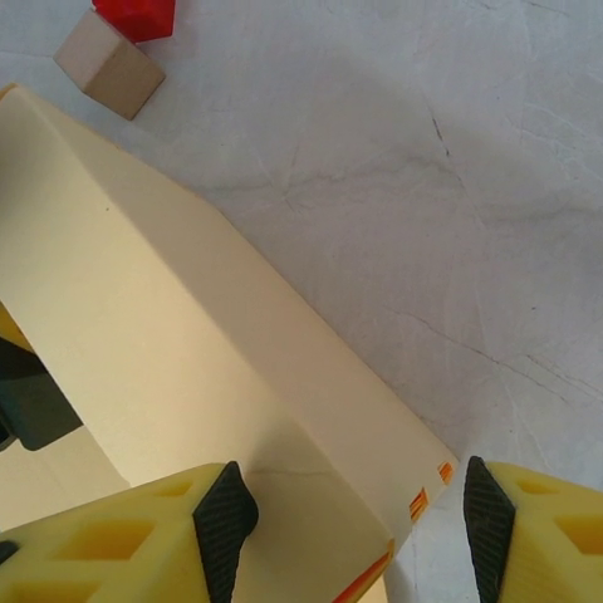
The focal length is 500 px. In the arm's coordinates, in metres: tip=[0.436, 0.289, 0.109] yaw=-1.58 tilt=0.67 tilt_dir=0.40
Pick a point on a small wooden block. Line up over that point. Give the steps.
Small wooden block: at (108, 63)
Where the gripper would land: (356, 487)
Offset right in the image ≈ -0.134 m
Offset up in the image ≈ 0.161 m
Image right, in the arm's axes = (cos(yaw), sin(yaw)) = (cos(-1.58), sin(-1.58)) = (-0.009, -1.000)
Image up, in the arm's axes = (-sin(yaw), cos(yaw)) = (1.000, -0.009)
Move = offset right × image right + offset up × image up = -0.134 × (-0.009, -1.000) + 0.161 × (1.000, -0.009) = (0.162, 0.133) m
Target = tip + move = (0.436, 0.289) + (0.162, 0.133) = (0.598, 0.422) m
Length of the move = √(0.162² + 0.133²) = 0.210 m
Lined up before moving (within 0.02 m)? 0.210 ≥ 0.02, so no
